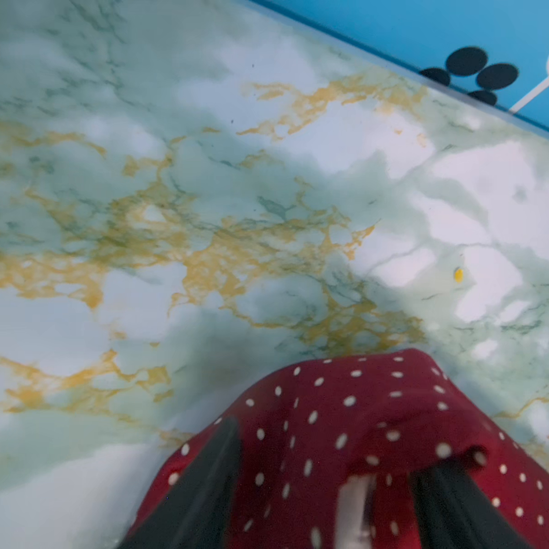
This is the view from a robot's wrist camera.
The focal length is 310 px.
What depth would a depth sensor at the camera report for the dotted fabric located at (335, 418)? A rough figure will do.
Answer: 3 in
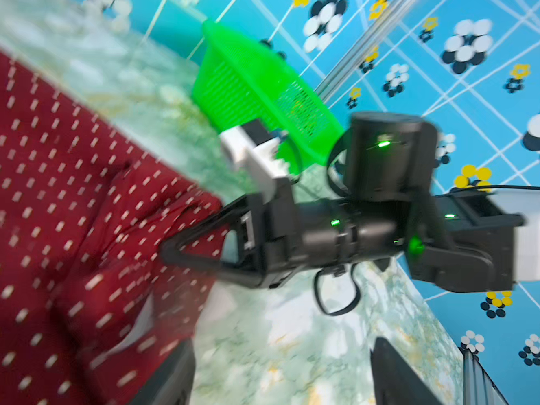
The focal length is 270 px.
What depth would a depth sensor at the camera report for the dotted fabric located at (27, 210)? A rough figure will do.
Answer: 7 in
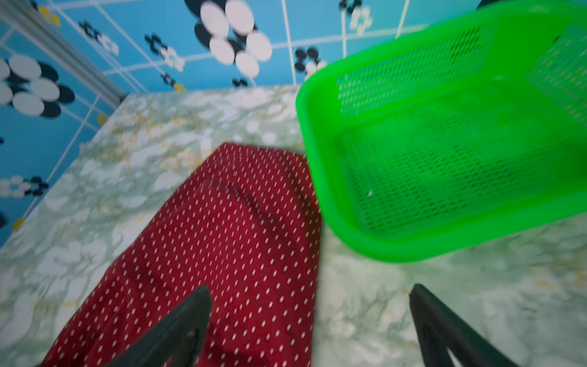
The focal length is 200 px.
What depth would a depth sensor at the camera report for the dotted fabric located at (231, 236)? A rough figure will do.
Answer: 12 in
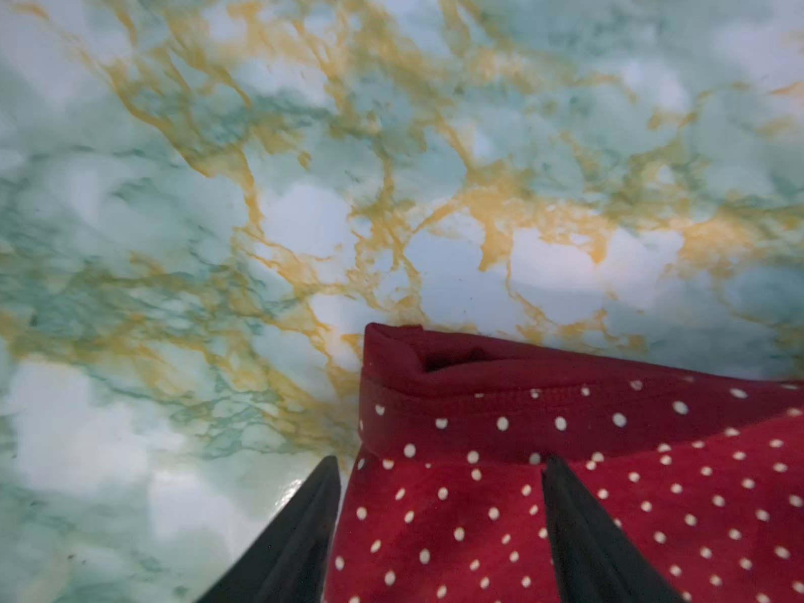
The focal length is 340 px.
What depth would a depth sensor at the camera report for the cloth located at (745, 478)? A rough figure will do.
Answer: 5 in
